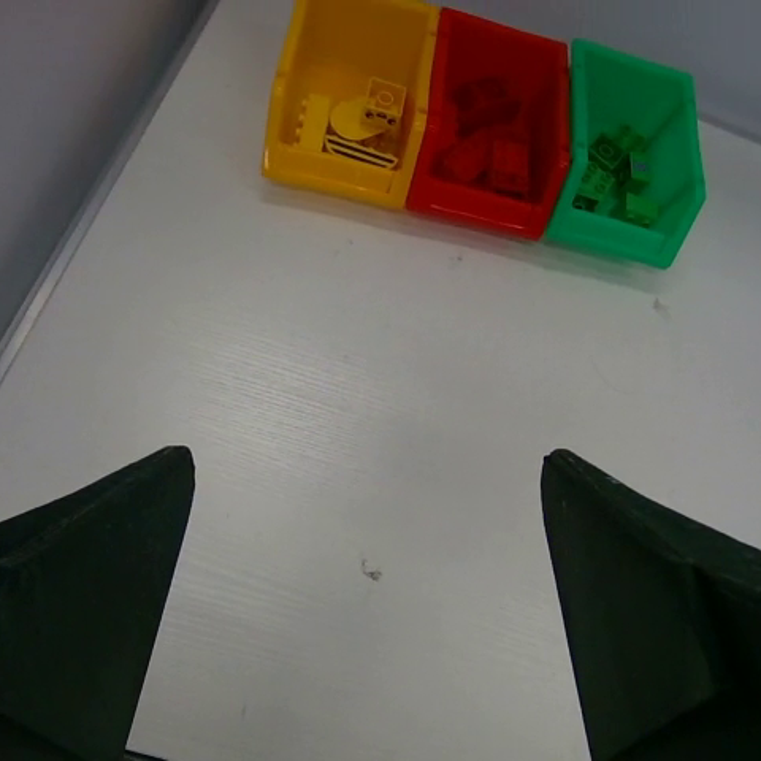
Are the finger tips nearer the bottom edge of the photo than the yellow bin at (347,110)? yes
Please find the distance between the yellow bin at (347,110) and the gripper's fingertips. 448 millimeters
